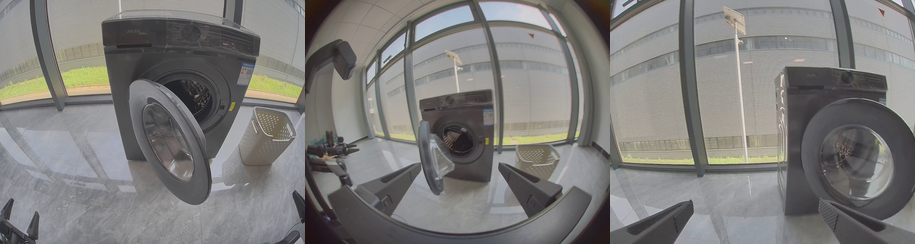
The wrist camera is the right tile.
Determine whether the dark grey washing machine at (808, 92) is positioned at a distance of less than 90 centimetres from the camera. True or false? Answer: True.
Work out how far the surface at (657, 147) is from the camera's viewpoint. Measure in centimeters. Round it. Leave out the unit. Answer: 127
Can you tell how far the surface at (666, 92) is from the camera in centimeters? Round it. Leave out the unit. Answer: 115
